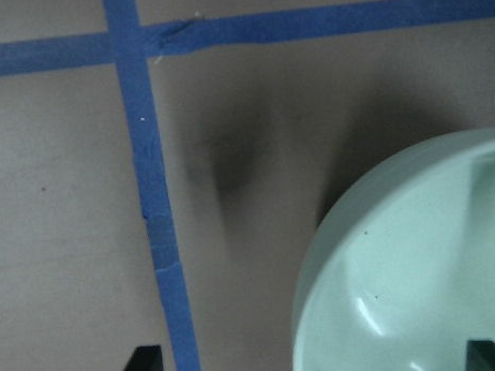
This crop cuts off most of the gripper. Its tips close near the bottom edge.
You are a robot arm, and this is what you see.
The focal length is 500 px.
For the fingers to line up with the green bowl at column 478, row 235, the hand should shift 3 inches to the right.
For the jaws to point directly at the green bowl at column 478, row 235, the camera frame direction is up.
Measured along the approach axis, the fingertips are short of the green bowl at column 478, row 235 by 2 inches.
